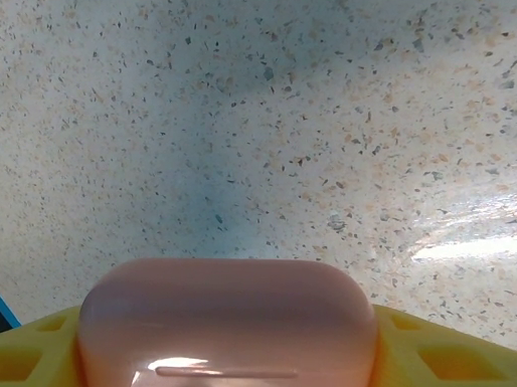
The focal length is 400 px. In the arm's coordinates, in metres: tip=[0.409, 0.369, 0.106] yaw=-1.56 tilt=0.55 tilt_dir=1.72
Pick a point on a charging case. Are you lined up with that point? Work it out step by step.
Charging case: at (225, 314)
Going straight down, the gripper lands at: (228, 328)
Gap right in the image ≈ 0.006 m
Gap up in the image ≈ 0.019 m
Image right, in the arm's axes = (cos(yaw), sin(yaw)) = (cos(-1.56), sin(-1.56)) = (0.011, -1.000)
Image up, in the arm's axes = (-sin(yaw), cos(yaw)) = (1.000, 0.011)
Move = gap right × image right + gap up × image up = 0.006 × (0.011, -1.000) + 0.019 × (1.000, 0.011) = (0.019, -0.006) m
Goal = tip + move = (0.409, 0.369) + (0.019, -0.006) = (0.428, 0.363) m
Distance to move = √(0.019² + (-0.006)²) = 0.01992 m
Lined up (within 0.02 m)? 0.01992 < 0.02, so yes
